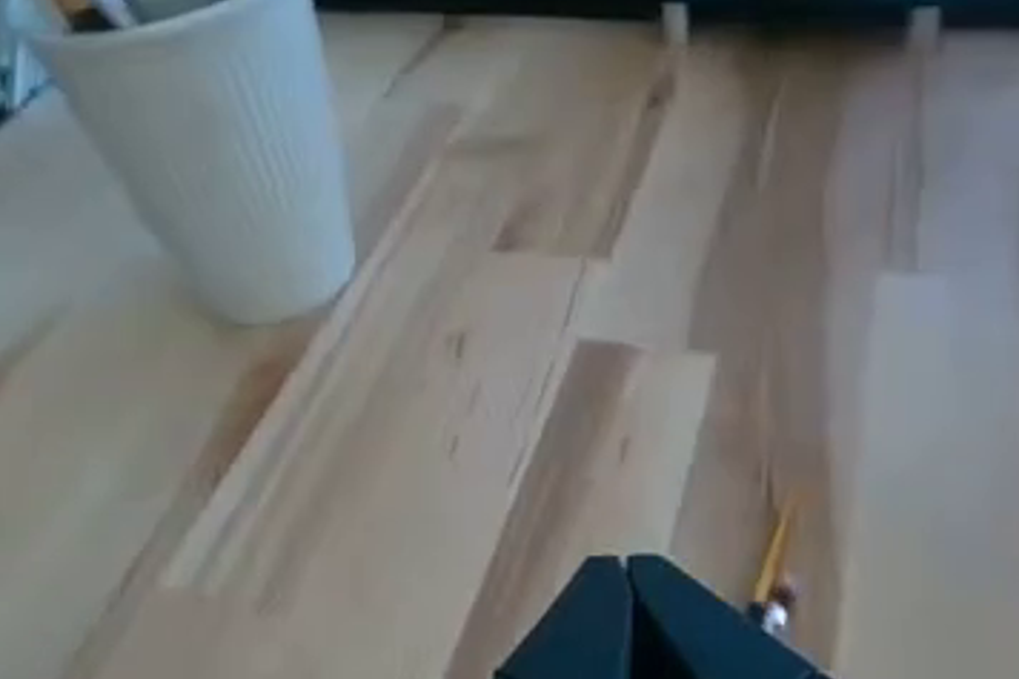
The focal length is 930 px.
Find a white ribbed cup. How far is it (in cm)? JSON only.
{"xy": [198, 87], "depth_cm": 24.5}
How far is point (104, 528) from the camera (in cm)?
26.5
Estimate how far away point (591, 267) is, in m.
0.320
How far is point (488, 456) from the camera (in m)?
0.268
